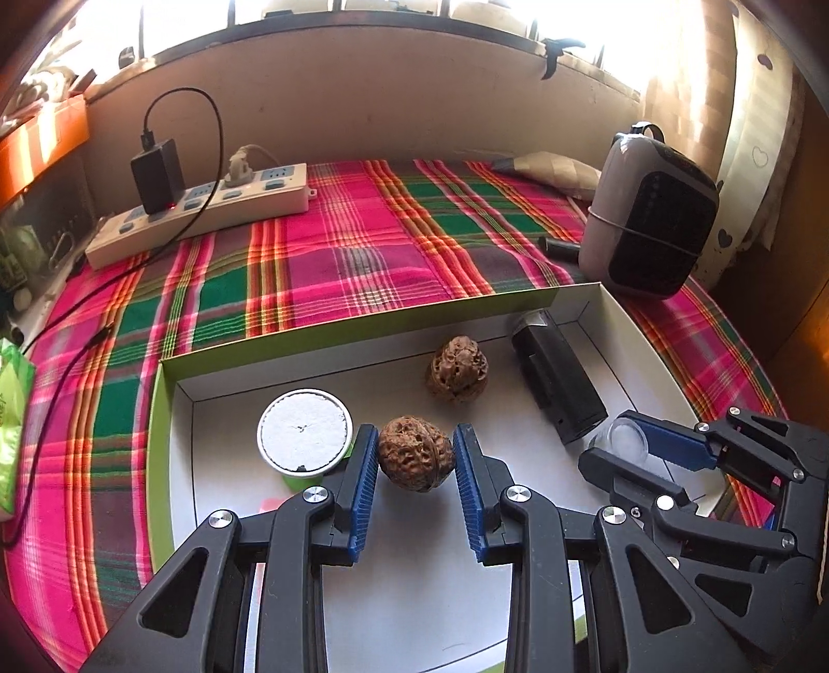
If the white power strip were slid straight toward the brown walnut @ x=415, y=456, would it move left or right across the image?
Right.
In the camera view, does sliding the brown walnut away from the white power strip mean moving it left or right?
Right.
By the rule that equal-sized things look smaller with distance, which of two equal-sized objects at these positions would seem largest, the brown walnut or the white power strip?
The brown walnut.
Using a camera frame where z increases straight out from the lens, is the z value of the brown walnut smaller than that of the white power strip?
Yes.
